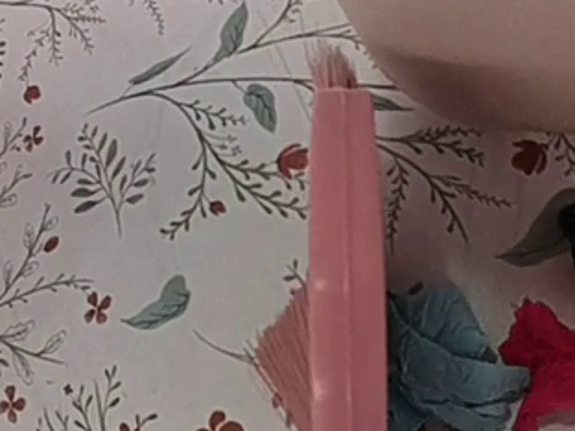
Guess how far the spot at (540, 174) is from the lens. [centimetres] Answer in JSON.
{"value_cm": 17.8}
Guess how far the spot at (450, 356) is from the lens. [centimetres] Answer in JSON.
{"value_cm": 15.5}
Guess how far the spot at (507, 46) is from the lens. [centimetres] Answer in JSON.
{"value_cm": 13.5}
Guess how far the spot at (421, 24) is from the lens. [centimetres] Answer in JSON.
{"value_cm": 13.9}
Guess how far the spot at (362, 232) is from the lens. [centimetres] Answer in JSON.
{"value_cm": 7.9}
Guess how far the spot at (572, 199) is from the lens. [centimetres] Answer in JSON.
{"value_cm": 17.2}
